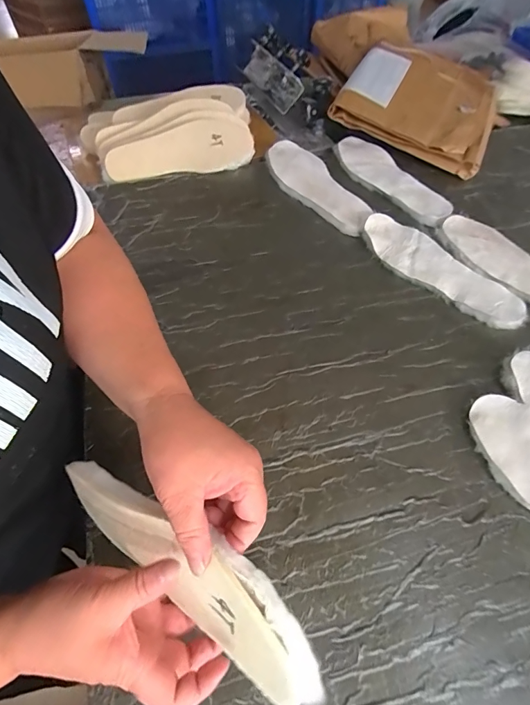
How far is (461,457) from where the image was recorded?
42.3 centimetres

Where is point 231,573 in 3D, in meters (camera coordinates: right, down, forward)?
(-0.022, 0.143, 0.252)

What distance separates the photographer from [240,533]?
0.880ft

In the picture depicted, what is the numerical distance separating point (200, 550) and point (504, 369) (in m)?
0.413

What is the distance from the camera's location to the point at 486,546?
14.67 inches

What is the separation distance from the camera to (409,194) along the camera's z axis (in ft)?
2.145

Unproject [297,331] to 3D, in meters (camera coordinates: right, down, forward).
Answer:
(0.043, -0.028, 0.514)

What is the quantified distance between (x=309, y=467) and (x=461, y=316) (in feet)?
1.014

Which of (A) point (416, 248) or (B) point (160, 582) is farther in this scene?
(A) point (416, 248)

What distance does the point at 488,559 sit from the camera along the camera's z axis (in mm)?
366

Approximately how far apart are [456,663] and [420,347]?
32.3 cm

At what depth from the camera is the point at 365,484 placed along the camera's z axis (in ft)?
1.325

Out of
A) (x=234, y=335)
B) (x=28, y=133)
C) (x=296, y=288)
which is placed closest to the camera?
(x=28, y=133)

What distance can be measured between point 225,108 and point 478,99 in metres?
0.542

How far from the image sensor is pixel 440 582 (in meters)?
0.354

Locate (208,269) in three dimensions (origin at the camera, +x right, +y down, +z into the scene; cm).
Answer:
(-8.5, -12.6, 58.6)

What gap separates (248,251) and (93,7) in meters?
2.078

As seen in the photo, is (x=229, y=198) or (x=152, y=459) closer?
(x=152, y=459)

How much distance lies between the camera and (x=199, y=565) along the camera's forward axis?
0.257 m

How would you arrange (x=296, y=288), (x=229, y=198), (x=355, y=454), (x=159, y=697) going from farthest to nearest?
(x=229, y=198)
(x=296, y=288)
(x=355, y=454)
(x=159, y=697)

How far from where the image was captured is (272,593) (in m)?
0.247

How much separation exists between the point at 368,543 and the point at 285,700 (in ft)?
0.536

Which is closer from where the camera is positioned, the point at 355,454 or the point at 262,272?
the point at 355,454
